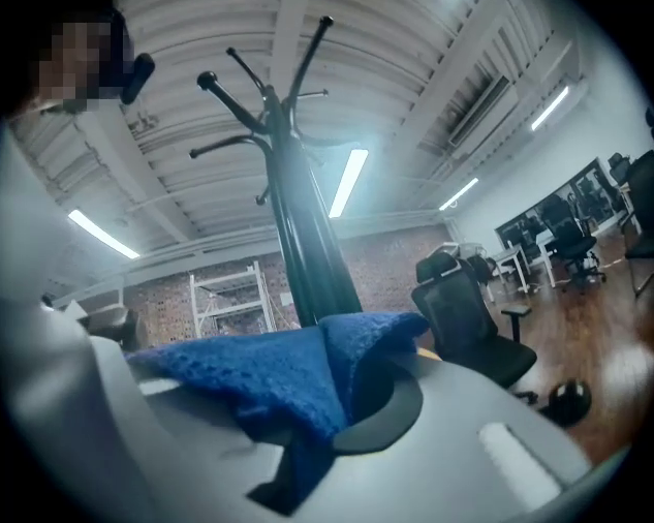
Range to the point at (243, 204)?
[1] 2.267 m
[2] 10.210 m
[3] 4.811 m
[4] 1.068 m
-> [1]
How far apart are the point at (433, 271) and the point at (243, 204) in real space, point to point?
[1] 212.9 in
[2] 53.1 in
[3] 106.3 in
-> [3]
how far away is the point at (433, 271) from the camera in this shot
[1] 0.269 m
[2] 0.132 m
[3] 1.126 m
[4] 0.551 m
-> [3]
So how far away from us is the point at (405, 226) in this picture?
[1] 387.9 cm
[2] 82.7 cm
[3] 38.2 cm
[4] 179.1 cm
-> [1]
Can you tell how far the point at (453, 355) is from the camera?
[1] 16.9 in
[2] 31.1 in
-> [2]
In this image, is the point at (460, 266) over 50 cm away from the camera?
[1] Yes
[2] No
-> [1]
